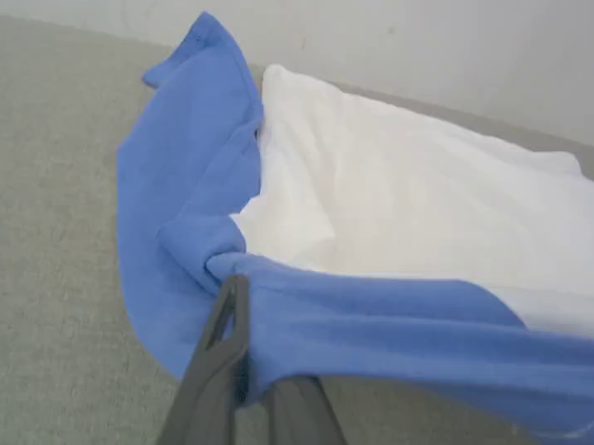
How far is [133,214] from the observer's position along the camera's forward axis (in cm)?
23.0

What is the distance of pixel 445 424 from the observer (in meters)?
0.215

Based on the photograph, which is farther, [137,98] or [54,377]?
[137,98]

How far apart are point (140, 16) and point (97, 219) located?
482 millimetres

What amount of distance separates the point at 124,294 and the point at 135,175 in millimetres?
85

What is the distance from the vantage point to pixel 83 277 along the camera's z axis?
7.86 inches

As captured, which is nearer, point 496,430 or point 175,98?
point 496,430

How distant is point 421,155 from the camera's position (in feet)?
1.199

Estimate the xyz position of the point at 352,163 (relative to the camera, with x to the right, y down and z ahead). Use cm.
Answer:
(4.3, -4.7, 33.1)

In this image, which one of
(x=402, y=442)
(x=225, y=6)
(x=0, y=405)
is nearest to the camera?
(x=0, y=405)

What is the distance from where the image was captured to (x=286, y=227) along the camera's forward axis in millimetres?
240

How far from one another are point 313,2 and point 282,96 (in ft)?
0.964

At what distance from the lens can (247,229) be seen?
0.757ft

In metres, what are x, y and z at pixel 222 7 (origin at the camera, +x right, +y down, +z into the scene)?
(-0.108, -0.310, 0.582)

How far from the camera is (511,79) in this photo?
0.695 meters

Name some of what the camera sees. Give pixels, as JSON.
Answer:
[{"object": "bunched fabric", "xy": [398, 320]}]

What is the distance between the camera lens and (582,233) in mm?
339

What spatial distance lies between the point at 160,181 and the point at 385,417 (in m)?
0.184
